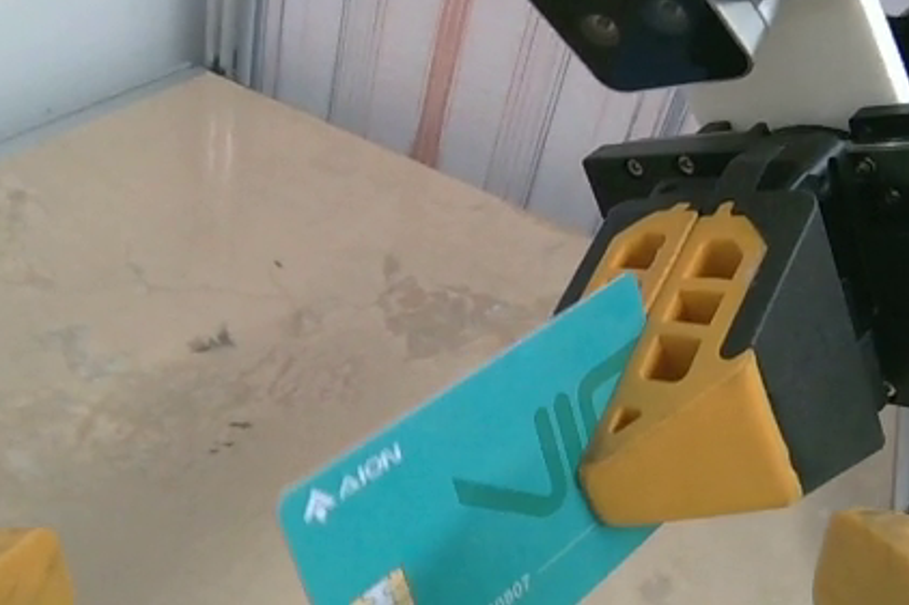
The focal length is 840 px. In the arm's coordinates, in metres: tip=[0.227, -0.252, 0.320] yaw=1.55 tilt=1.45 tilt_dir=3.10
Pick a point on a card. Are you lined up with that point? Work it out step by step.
Card: pixel (457, 535)
Spot straight below the gripper: below the picture
Offset right in the picture ≈ 0.010 m
Offset up in the picture ≈ 0.032 m
Picture right, in the arm's axes = (cos(yaw), sin(yaw)) = (cos(1.55), sin(1.55)) = (0.021, 1.000)
Picture up, in the arm's axes = (-sin(yaw), cos(yaw)) = (-1.000, 0.021)
Move = offset right * picture right + offset up * picture up = 0.010 * (0.021, 1.000) + 0.032 * (-1.000, 0.021) = (-0.032, 0.011) m
New position = tip + move = (0.227, -0.252) + (-0.032, 0.011) = (0.195, -0.241) m
Length of the move = sqrt((-0.032)^2 + 0.011^2) = 0.034 m
Lined up (within 0.02 m)? 0.034 >= 0.02, so no
